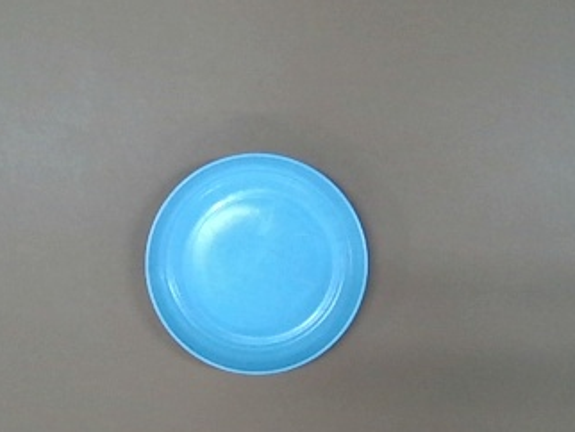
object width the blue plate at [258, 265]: 20.2 cm.
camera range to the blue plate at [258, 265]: 64.5 cm.
